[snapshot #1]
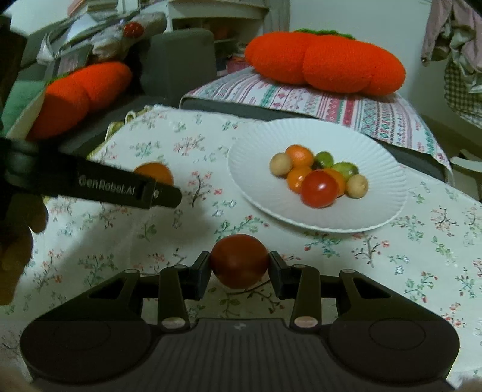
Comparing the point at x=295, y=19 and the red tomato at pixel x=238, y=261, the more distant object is the point at x=295, y=19.
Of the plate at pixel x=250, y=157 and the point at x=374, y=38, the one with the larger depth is the point at x=374, y=38.
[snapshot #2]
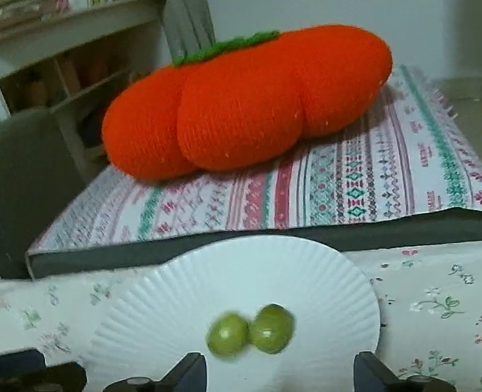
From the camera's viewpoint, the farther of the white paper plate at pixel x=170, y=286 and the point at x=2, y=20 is the point at x=2, y=20.
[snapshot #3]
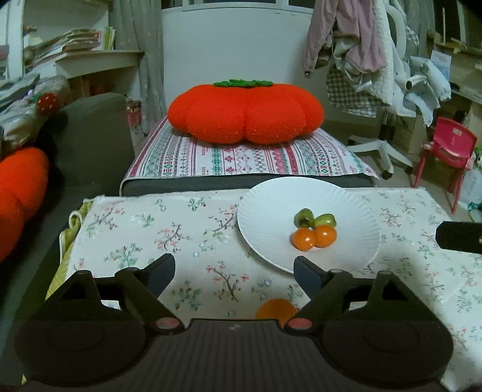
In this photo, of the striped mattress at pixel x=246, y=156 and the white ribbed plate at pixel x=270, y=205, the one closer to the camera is the white ribbed plate.
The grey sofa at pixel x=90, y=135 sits 37.3 centimeters from the camera.
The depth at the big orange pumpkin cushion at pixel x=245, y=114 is 39.6 centimeters.
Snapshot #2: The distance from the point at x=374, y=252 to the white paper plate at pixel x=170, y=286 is 18.2 centimeters.
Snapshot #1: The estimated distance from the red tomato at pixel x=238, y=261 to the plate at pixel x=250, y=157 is 16.8 centimeters.
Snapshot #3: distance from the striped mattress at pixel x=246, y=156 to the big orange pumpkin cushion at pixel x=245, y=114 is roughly 8.6 centimeters
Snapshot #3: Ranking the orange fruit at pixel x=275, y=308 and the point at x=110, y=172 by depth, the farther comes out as the point at x=110, y=172.
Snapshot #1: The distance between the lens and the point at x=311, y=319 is 5.8 centimeters.
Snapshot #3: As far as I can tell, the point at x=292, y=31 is 133.9 centimeters from the camera.
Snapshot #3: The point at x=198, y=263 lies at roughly 28.8 centimeters from the camera.
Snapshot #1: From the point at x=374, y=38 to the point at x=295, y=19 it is 63.9 centimeters.
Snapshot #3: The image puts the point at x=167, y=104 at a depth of 173.1 centimeters.
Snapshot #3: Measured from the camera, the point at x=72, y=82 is 98.4 centimeters away.
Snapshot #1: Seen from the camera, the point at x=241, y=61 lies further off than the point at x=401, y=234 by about 122.6 centimeters.
